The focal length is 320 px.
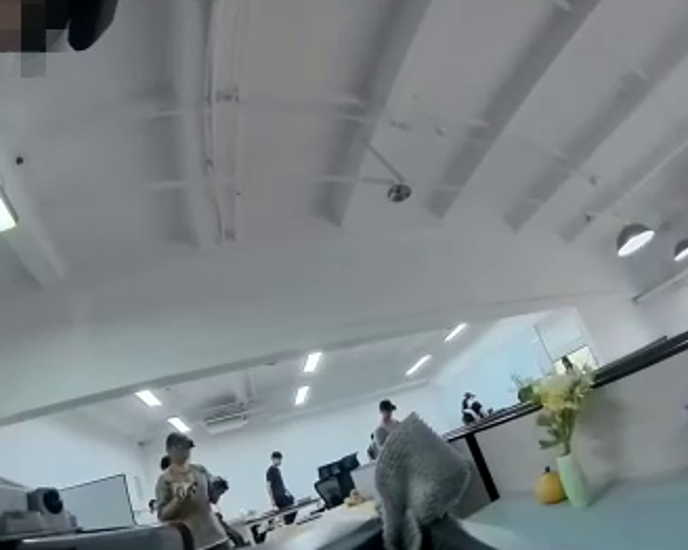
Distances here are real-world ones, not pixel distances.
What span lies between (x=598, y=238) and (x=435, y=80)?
14.048 ft

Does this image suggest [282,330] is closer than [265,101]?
No

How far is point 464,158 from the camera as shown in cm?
350.4

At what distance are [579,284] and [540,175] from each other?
1834 mm

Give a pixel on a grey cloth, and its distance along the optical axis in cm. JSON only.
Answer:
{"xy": [405, 477], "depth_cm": 8.4}

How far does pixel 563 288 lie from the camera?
398.5 centimetres

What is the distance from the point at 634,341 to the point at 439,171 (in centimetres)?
428.1

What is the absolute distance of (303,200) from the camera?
327.3 centimetres

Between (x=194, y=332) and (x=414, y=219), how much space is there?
271.3cm

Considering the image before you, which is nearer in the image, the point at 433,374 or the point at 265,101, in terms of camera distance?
the point at 265,101

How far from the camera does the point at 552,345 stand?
4.397 meters

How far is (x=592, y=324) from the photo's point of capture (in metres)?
3.911

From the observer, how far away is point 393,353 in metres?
5.136

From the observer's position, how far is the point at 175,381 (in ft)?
8.030

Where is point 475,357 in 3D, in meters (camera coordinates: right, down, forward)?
(2.127, 1.308, 4.738)

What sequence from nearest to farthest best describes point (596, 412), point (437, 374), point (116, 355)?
point (596, 412) → point (116, 355) → point (437, 374)

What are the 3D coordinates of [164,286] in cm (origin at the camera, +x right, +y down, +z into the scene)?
(-159.5, 4.7, 277.6)

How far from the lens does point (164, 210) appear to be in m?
2.746
